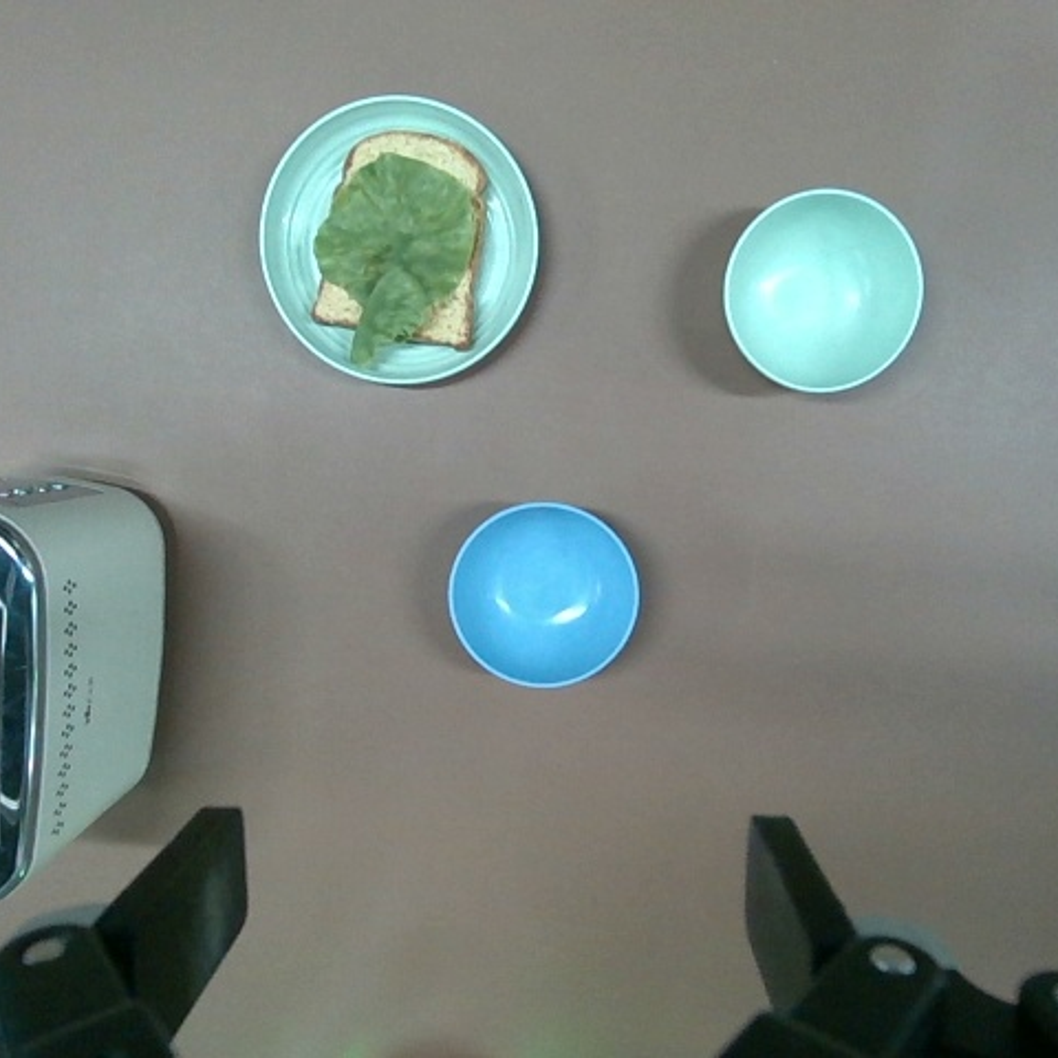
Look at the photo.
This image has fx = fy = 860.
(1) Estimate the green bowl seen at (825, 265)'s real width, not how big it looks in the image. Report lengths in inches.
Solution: 5.3 inches
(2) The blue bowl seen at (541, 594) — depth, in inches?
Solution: About 25.7 inches from the camera.
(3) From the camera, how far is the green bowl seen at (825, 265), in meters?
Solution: 0.618 meters, roughly.
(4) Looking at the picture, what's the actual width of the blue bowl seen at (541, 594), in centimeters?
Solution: 13.9 centimeters wide.
